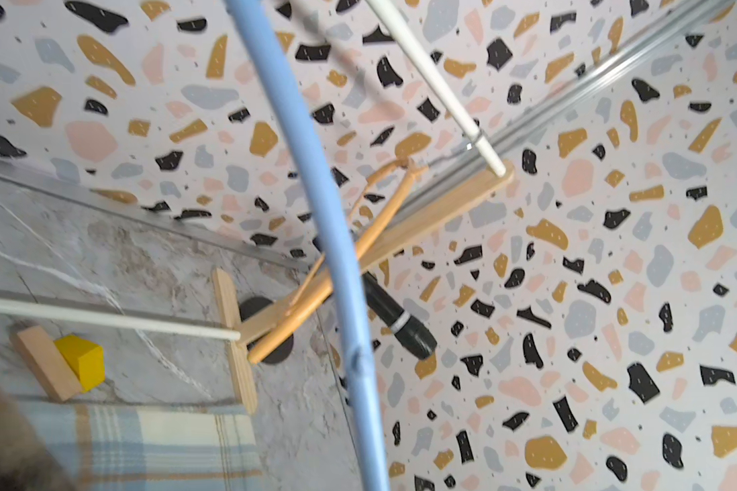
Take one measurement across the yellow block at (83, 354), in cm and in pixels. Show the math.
Actual span ≈ 5.5 cm
Edges: (71, 335), (101, 382)
Apparent span = √((101 - 71)² + (382 - 335)²) = 56 px
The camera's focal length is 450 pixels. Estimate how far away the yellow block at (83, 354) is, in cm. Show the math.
Depth = focal length × actual span / apparent span = 450 × 5.5 / 56 = 44.2 cm
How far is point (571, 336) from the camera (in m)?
0.741
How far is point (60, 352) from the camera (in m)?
0.451
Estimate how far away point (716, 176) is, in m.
0.680
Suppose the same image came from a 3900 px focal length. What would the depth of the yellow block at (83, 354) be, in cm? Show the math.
Depth = focal length × actual span / apparent span = 3900 × 5.5 / 56 = 383.0 cm
